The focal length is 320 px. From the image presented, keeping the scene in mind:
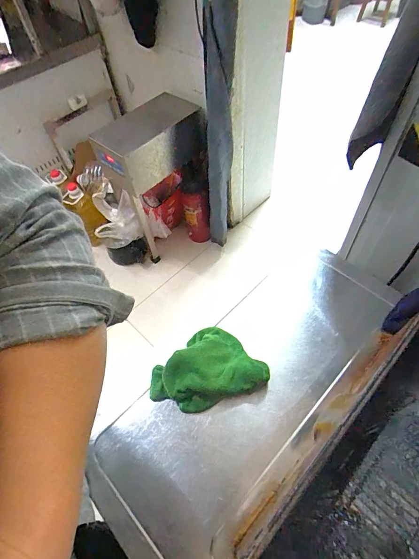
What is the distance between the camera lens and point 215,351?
1.580 ft

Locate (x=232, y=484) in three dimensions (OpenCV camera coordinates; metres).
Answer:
(0.031, 0.272, 0.425)

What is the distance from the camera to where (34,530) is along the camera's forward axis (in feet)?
0.519

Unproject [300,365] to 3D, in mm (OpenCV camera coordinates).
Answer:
(146, 137, 512)

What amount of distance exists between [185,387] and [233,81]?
1.080 meters

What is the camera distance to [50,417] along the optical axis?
18.9cm

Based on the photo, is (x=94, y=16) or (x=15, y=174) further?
(x=94, y=16)

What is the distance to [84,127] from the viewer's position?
5.400 feet

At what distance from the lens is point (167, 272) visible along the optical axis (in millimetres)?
1755

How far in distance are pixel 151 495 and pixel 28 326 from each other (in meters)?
0.340

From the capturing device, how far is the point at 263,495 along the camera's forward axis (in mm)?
418

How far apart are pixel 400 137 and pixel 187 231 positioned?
1.301 metres

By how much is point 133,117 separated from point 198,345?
4.683 ft

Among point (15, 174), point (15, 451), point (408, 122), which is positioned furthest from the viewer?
point (408, 122)

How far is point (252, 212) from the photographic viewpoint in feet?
6.466

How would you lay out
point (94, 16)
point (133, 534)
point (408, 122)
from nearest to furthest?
1. point (133, 534)
2. point (408, 122)
3. point (94, 16)

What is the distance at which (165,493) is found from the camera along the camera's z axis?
42.5 centimetres

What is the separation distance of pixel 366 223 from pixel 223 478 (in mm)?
521

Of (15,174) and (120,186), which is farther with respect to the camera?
(120,186)

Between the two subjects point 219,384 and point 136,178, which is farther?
point 136,178

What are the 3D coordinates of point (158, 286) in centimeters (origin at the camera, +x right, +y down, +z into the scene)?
(-28.1, 4.0, 176.3)

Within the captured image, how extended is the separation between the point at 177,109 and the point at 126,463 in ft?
4.495

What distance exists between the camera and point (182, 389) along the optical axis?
475 millimetres
